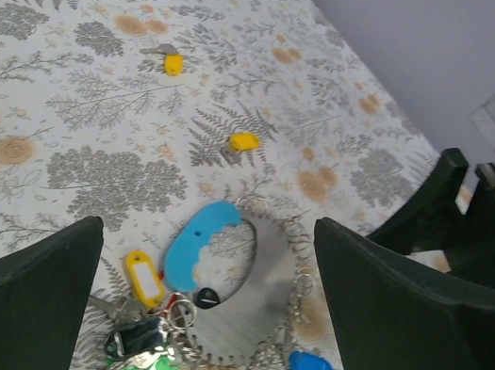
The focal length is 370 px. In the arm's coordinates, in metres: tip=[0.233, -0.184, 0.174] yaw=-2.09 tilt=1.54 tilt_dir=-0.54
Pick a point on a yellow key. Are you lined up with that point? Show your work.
Yellow key: at (241, 141)
Going straight down, the gripper lands at: (113, 326)
Gap right in the image: about 0.114 m
Gap up in the image: about 0.225 m
Image right, in the arm's axes = (cos(yaw), sin(yaw)) = (cos(-2.09), sin(-2.09)) = (-0.496, -0.868)
Image up, in the arm's axes = (-sin(yaw), cos(yaw)) = (0.868, -0.496)
Move = gap right * image right + gap up * image up = 0.114 * (-0.496, -0.868) + 0.225 * (0.868, -0.496) = (0.139, -0.211) m
Goal = tip + move = (0.233, -0.184) + (0.139, -0.211) = (0.372, -0.395) m
Length of the move = sqrt(0.139^2 + (-0.211)^2) = 0.253 m
Lined up (within 0.02 m)? 0.253 >= 0.02, so no
